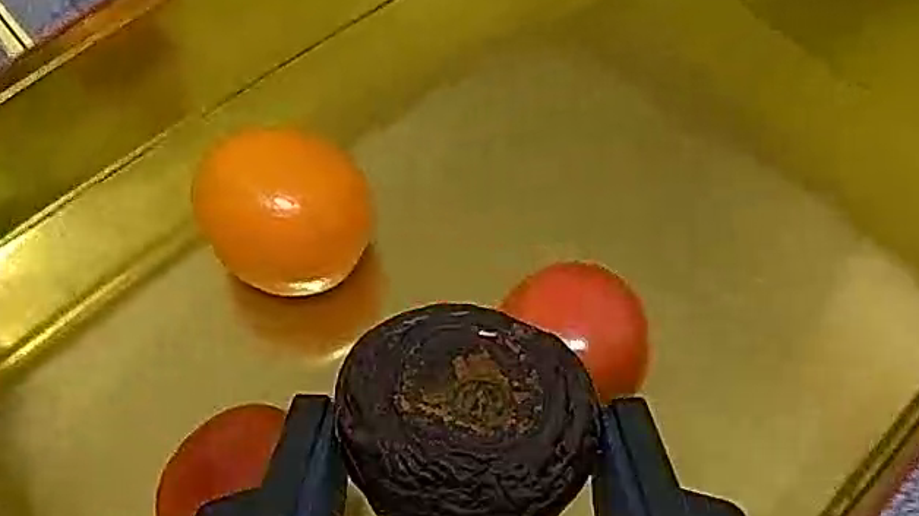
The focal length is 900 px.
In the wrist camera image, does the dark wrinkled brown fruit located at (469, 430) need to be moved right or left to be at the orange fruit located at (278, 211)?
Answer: left
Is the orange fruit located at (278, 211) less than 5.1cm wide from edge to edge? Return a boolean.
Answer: true
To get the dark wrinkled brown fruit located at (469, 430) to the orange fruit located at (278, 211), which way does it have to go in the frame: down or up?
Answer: up
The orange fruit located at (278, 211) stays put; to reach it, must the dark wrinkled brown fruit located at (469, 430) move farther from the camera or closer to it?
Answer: farther
